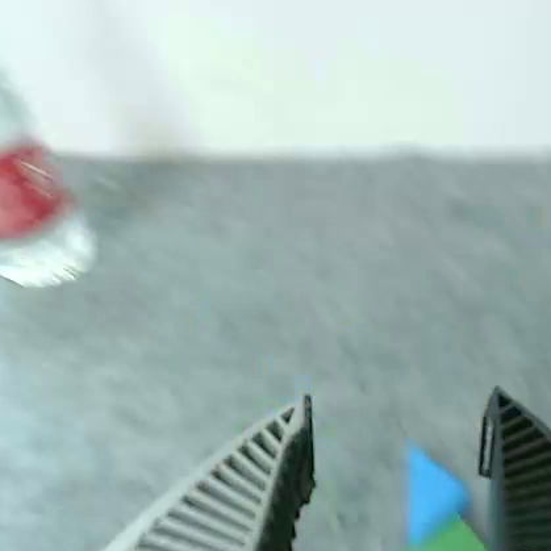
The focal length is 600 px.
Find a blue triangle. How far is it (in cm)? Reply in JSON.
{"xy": [438, 496], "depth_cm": 22.9}
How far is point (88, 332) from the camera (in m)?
0.35
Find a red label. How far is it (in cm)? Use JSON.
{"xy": [12, 192], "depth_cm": 38.0}
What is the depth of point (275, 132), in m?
0.50
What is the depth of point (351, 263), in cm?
37.0
